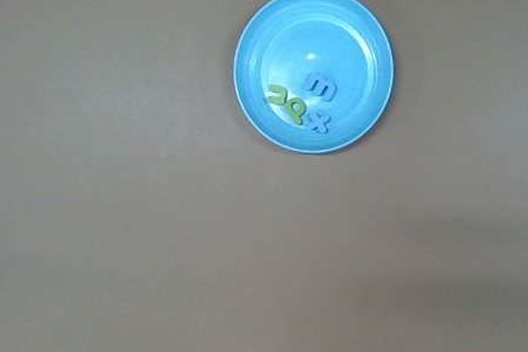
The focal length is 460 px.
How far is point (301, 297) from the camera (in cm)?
63.7
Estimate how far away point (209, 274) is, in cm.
63.5
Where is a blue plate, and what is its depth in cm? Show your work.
Position in the image: (314, 67)
Edges: (234, 70), (393, 70)
Size in the image = 393 − 234 = 159 px
True size ≈ 19.8 cm
Depth = focal length × true size / size in the image = 460 × 19.8 / 159 = 57.3 cm
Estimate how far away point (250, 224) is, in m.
0.62
